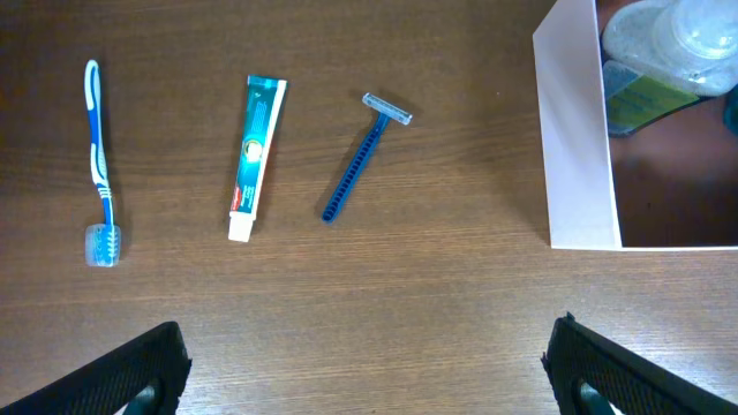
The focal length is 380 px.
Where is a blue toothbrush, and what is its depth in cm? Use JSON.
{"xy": [104, 232], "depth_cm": 31.7}
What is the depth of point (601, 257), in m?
0.309
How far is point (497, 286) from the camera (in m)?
0.311
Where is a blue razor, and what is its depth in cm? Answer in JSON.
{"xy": [390, 113], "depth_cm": 31.8}
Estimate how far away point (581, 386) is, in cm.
8.2
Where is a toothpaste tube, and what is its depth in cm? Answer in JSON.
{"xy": [268, 88], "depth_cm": 32.9}
